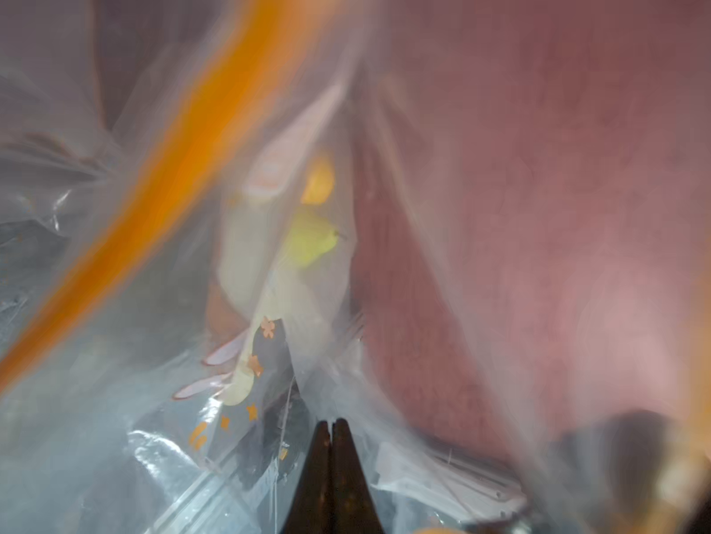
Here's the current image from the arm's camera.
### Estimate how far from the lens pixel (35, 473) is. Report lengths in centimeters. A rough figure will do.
Its depth is about 18 centimeters.

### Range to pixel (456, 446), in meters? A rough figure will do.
The depth is 0.72 meters.

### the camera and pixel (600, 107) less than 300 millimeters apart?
no

